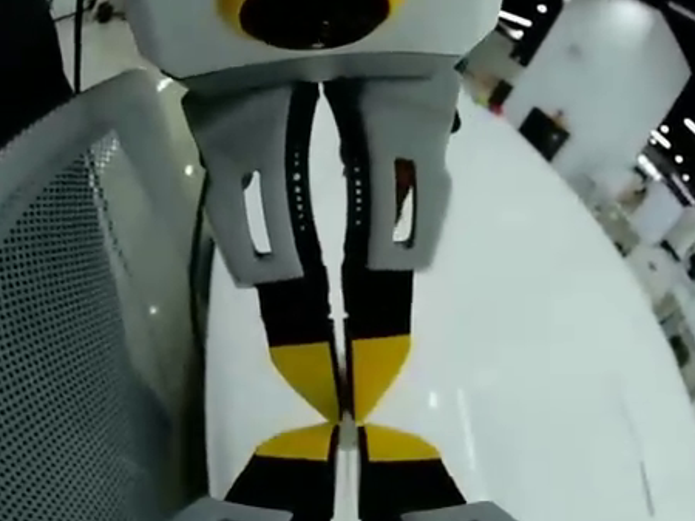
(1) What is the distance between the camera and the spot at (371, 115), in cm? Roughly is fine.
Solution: 9 cm or so.
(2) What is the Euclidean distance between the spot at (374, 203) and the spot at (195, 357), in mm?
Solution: That's roughly 194 mm.
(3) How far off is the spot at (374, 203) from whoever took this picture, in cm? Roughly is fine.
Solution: Looks like 10 cm.
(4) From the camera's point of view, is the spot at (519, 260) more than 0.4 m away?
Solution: yes
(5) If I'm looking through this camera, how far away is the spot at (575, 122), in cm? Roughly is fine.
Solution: 178 cm.
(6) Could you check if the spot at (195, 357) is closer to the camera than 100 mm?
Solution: no
